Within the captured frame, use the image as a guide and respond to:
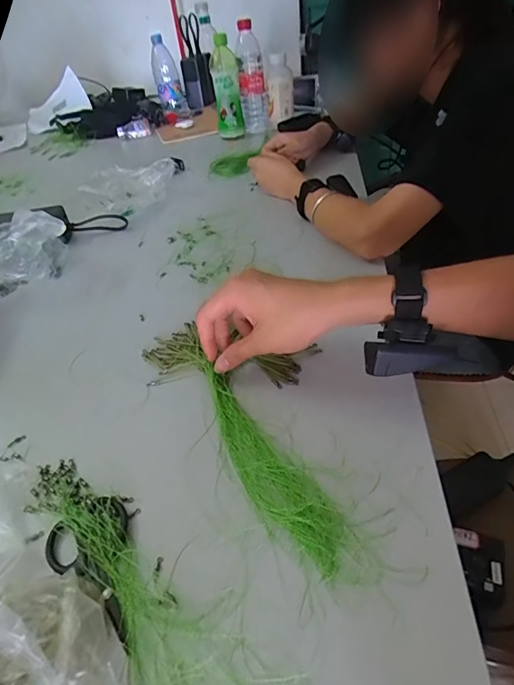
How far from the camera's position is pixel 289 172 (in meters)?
0.749

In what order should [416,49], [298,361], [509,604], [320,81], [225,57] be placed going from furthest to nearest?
[320,81] → [225,57] → [416,49] → [509,604] → [298,361]

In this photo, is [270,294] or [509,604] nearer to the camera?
[270,294]

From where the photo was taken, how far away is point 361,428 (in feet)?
1.317

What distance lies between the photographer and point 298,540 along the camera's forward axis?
12.72 inches

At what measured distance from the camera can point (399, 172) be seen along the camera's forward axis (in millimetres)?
1078

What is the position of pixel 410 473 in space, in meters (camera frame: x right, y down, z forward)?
(0.126, 0.107, 0.358)

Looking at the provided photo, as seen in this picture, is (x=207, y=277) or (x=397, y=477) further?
(x=207, y=277)

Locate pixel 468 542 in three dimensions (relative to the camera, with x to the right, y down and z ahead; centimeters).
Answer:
(27.3, 25.9, 56.7)

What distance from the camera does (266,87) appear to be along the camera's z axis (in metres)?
1.082

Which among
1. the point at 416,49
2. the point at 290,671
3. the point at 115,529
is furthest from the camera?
the point at 416,49

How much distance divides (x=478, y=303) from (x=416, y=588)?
222 mm

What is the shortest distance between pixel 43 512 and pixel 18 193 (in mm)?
804

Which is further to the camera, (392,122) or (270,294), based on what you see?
(392,122)

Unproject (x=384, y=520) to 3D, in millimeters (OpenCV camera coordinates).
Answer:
(96, 134, 331)

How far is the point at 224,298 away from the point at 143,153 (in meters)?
0.885

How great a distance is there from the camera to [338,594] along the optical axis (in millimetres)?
295

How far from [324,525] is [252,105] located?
41.34 inches

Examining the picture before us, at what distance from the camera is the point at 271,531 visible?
33.1 centimetres

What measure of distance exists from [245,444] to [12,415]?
250 mm

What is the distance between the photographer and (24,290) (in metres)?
0.630

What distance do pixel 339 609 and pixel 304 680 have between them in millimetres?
45

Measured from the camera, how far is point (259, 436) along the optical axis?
0.398 m
